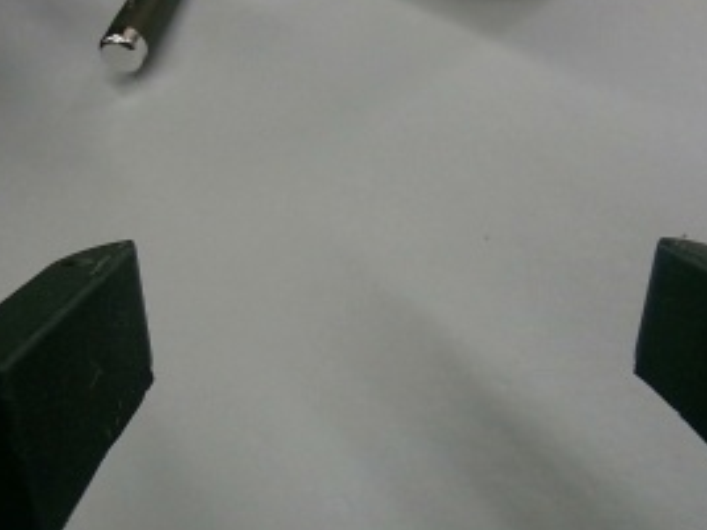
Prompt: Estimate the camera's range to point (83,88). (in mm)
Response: Estimated at 268 mm.

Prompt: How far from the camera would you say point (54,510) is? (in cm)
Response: About 7.0 cm from the camera.

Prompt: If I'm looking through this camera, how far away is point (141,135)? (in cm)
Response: About 24.0 cm from the camera.

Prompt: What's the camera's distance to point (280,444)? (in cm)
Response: I'd say 15.3 cm.

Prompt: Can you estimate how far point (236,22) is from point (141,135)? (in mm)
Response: It comes to 77 mm.

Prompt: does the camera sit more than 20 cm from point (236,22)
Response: Yes

